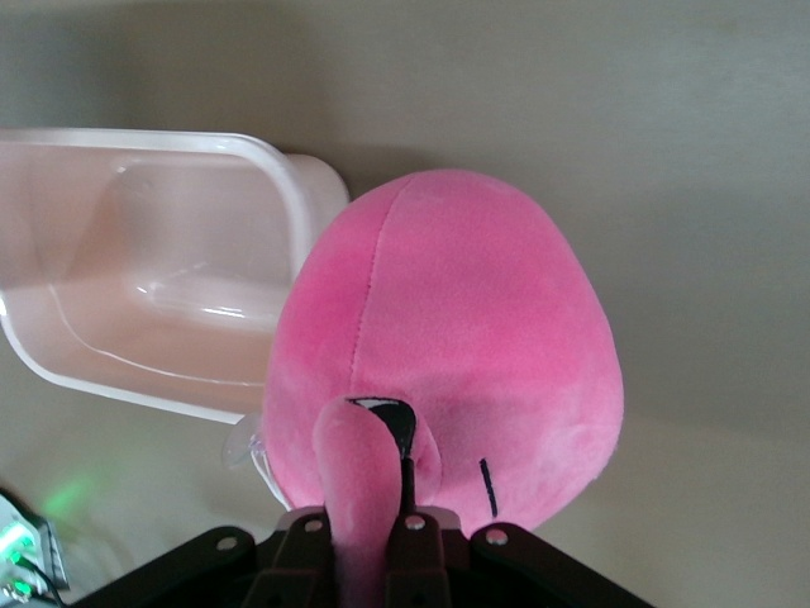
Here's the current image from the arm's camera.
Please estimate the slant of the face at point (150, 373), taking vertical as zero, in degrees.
3°.

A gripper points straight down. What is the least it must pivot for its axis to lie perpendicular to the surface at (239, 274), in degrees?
1°.

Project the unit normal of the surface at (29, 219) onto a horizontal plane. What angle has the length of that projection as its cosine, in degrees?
1°.

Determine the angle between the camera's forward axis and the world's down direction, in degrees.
26°.

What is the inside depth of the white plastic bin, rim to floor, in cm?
13.9 centimeters.

